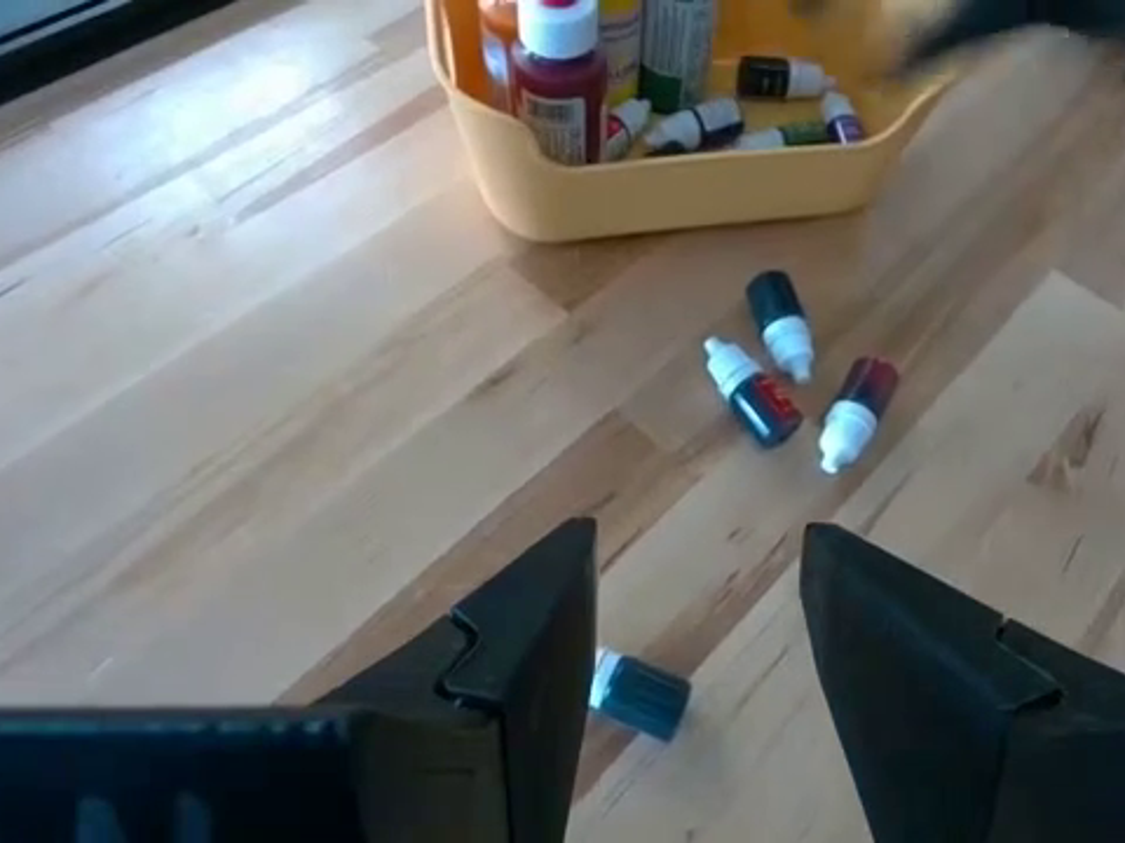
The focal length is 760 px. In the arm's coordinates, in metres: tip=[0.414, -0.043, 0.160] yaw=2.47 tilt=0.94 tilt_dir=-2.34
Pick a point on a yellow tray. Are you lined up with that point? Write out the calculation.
Yellow tray: at (556, 202)
Where the gripper would land, going straight down: (614, 755)
Gap right in the picture ~ -0.031 m
Gap up in the picture ~ 0.198 m
Picture right, in the arm's axes = (cos(yaw), sin(yaw)) = (cos(2.47), sin(2.47)) = (-0.783, 0.622)
Picture up, in the arm's axes = (-sin(yaw), cos(yaw)) = (-0.622, -0.783)
Move = gap right * picture right + gap up * picture up = -0.031 * (-0.783, 0.622) + 0.198 * (-0.622, -0.783) = (-0.099, -0.174) m
Goal = tip + move = (0.414, -0.043) + (-0.099, -0.174) = (0.315, -0.217) m
Length of the move = sqrt((-0.099)**2 + (-0.174)**2) = 0.200 m
Lined up (within 0.02 m)? 0.200 >= 0.02, so no
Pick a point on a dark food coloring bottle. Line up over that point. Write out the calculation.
Dark food coloring bottle: at (863, 396)
Where the gripper would land, going straight down: (614, 755)
Gap right in the picture ~ 0.091 m
Gap up in the picture ~ 0.125 m
Picture right, in the arm's axes = (cos(yaw), sin(yaw)) = (cos(2.47), sin(2.47)) = (-0.783, 0.622)
Picture up, in the arm's axes = (-sin(yaw), cos(yaw)) = (-0.622, -0.783)
Move = gap right * picture right + gap up * picture up = 0.091 * (-0.783, 0.622) + 0.125 * (-0.622, -0.783) = (-0.149, -0.041) m
Goal = tip + move = (0.414, -0.043) + (-0.149, -0.041) = (0.265, -0.084) m
Length of the move = sqrt((-0.149)**2 + (-0.041)**2) = 0.155 m
Lined up to begin with (within 0.02 m)? 0.155 >= 0.02, so no
